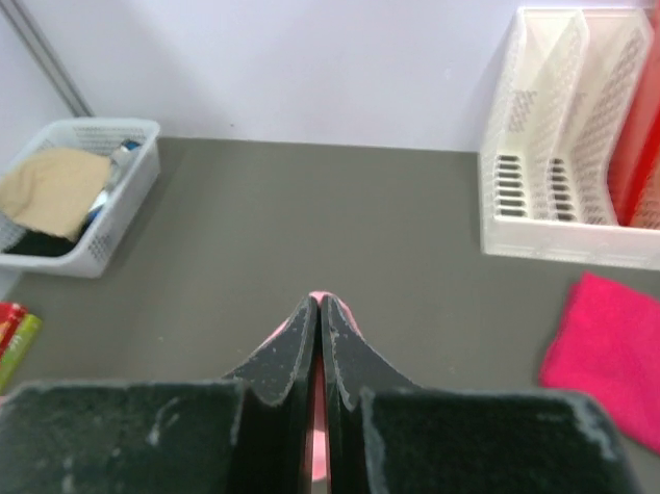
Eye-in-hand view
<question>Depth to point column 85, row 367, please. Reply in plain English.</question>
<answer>From the lens, point column 85, row 367 is about 24.1 inches away.</answer>
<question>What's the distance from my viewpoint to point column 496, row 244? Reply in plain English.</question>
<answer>Judging by eye, point column 496, row 244 is 25.5 inches from the camera.</answer>
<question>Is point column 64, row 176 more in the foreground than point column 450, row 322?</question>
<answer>no</answer>
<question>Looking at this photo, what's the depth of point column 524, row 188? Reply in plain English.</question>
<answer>The photo places point column 524, row 188 at a depth of 29.3 inches.</answer>
